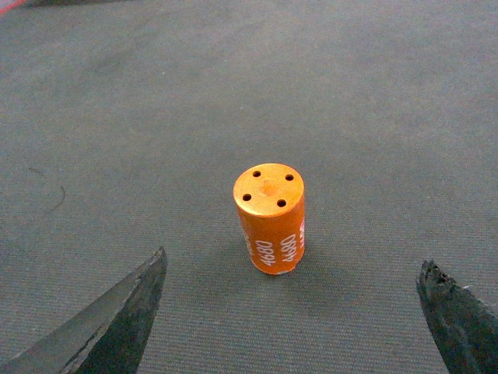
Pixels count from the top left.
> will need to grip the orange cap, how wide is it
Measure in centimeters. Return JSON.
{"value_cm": 4.2}
